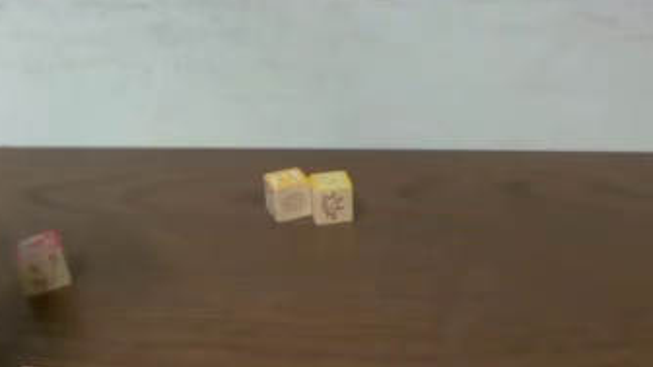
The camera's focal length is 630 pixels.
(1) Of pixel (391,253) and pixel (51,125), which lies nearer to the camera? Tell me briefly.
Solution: That's pixel (391,253).
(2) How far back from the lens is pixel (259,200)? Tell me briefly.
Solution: Maybe 52.3 centimeters.
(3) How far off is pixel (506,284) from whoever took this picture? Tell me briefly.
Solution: Roughly 40.2 centimeters.
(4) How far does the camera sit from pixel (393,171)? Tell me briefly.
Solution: Pixel (393,171) sits about 56.1 centimeters away.
